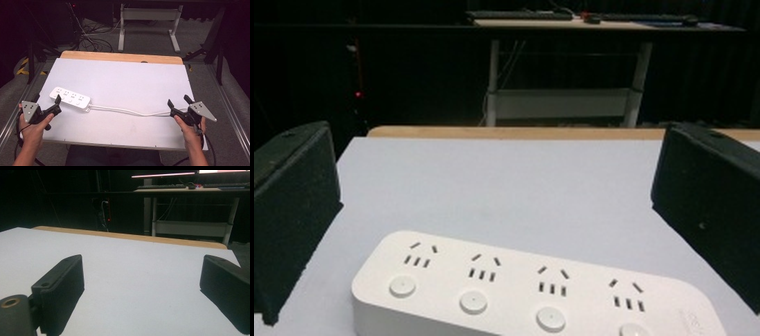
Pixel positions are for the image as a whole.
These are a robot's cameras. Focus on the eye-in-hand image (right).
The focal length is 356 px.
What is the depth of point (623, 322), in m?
0.187
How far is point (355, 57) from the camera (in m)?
1.987
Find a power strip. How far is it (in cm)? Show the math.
Position in the image: (532, 300)
Edges: (352, 289), (697, 289)
Size in pixels = 697 - 352 = 345 px
Real size ≈ 20.1 cm
Distance from the camera = focal length · real size / size in pixels = 356 · 20.1 / 345 = 20.7 cm
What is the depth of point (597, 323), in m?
0.186
